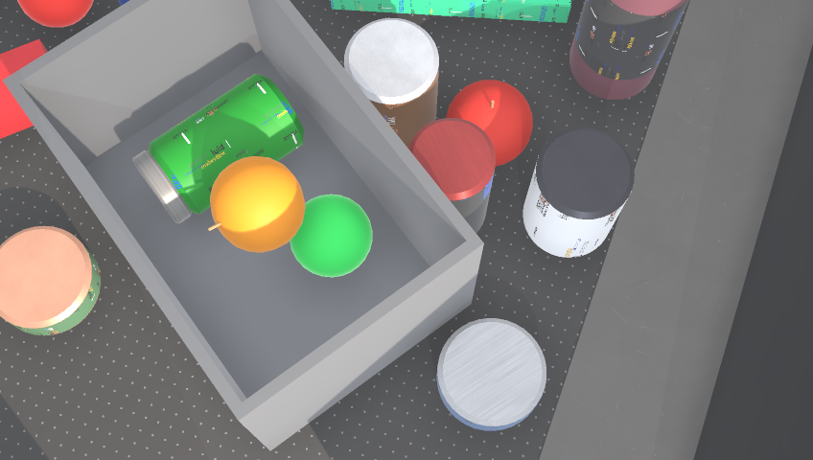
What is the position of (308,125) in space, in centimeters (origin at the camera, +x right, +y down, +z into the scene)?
(-8.5, -9.1, 95.7)

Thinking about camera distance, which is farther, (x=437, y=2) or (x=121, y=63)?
(x=437, y=2)

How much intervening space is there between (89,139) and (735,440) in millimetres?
849

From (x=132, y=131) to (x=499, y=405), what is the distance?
1.274 ft

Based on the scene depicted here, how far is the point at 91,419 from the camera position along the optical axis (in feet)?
2.898

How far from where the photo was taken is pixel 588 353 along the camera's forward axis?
158.3 centimetres

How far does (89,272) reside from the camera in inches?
34.91

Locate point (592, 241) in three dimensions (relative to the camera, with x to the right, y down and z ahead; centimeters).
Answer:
(14.8, 0.9, 88.2)

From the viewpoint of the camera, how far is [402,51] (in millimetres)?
859

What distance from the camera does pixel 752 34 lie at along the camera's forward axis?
1737 mm

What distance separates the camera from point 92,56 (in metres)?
0.818

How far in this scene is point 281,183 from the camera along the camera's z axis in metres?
0.828

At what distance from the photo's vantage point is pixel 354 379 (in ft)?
2.804

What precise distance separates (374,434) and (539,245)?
0.673 feet

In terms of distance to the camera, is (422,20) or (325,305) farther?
(422,20)

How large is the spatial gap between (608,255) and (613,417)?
0.237m

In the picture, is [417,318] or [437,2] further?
[437,2]
